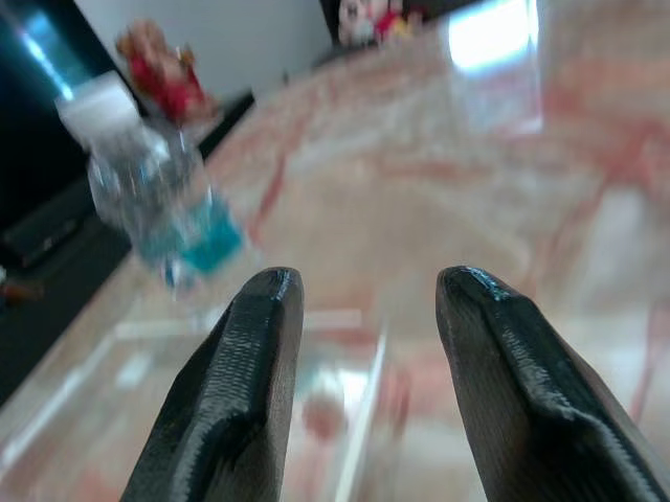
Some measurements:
point (478, 295) camera range: 81 mm
the bottle at (157, 200) depth value: 191 mm
point (118, 104) depth from viewpoint: 177 mm
estimated depth of point (552, 188): 237 mm
